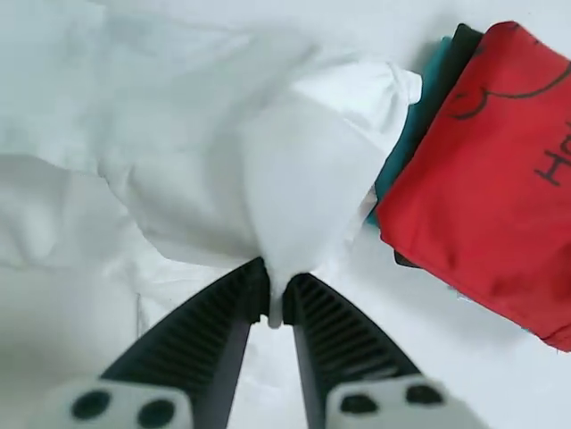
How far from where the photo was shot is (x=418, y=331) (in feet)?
0.930

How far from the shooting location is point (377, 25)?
27.1 cm

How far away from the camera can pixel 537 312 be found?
0.233 metres

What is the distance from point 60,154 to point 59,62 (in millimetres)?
56

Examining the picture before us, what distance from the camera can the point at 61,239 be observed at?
0.828 ft

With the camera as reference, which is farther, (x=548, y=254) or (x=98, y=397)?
(x=548, y=254)

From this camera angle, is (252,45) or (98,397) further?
(252,45)

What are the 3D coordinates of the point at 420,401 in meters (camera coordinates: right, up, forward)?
(0.023, -0.034, 0.074)

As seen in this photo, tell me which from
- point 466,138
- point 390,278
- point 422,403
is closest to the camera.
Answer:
point 422,403

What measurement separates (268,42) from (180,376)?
224mm

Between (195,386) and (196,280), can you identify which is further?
(196,280)

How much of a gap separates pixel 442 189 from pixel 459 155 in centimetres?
2.1

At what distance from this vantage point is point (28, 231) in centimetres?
24.9

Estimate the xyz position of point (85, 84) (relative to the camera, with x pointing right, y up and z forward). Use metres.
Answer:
(-0.125, 0.078, 0.241)

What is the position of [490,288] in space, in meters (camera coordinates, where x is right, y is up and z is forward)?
(0.113, -0.042, 0.232)

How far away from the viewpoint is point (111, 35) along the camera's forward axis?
24.4 cm

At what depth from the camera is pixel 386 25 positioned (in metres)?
0.272

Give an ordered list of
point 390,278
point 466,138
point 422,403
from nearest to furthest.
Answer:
point 422,403
point 466,138
point 390,278

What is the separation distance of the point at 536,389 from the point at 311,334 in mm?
281

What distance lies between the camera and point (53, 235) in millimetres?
252

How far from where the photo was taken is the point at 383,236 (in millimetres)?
233

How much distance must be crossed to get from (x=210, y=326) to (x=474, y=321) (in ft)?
0.801

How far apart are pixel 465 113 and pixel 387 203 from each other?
6.6cm
